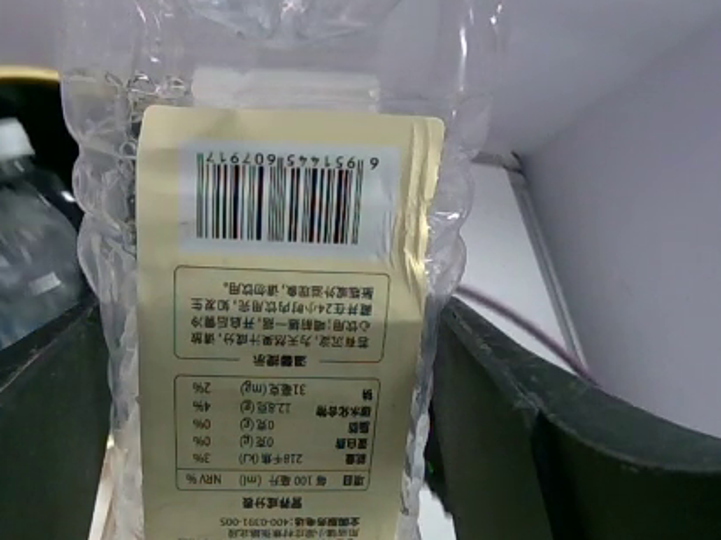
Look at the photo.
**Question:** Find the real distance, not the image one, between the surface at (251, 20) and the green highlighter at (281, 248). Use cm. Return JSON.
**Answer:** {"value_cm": null}

